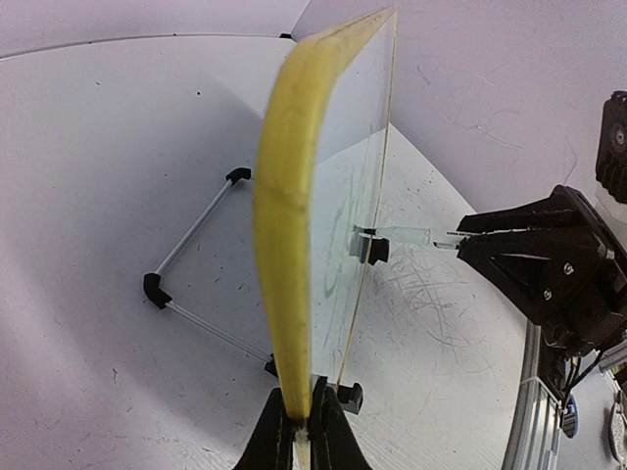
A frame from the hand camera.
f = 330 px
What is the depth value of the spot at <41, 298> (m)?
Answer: 0.165
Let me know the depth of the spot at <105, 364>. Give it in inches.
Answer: 6.5
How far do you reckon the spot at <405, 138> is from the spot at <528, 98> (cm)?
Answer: 25.4
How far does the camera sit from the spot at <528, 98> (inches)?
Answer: 18.6
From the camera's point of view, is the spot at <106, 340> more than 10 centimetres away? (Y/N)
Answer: Y.
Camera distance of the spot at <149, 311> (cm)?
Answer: 20.1
